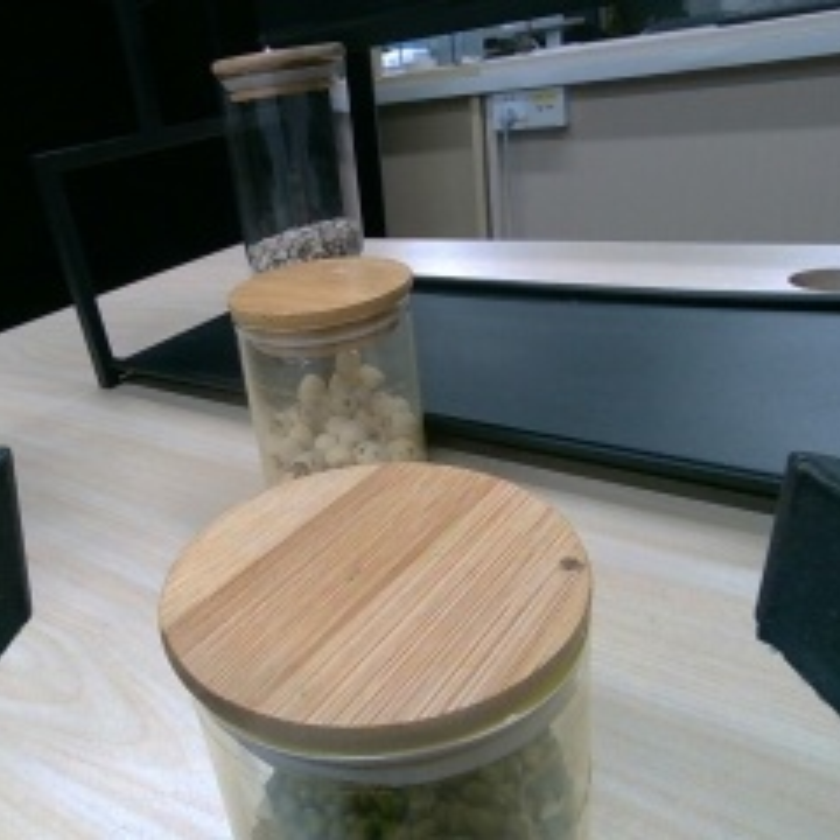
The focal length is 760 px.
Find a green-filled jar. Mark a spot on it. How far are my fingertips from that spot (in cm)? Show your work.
Where the fingertips would meet: at (377, 465), depth ~ 11.2 cm
Green-filled jar: at (376, 614), depth ~ 12.5 cm
Forward = object depth - fingertip depth = 12.5 - 11.2 = 1.3 cm
Right of the fingertips ~ 0.1 cm
Down from the fingertips ~ 2.5 cm
Total distance = sqrt(forward**2 + right**2 + down**2) = sqrt(1.3**2 + 0.1**2 + 2.5**2) = 2.8 cm
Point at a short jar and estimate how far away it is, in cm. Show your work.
Pixel: (330, 369)
Edges: (247, 378), (413, 353)
Size in pixels = sqrt((413 - 247)**2 + (378 - 353)**2) = 168 px
Real size ~ 6.7 cm
Depth = focal length * real size / size in pixels = 760 * 6.7 / 168 = 30.3 cm
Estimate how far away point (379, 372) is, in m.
0.295
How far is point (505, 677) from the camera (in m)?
0.110
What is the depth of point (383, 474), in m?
0.165
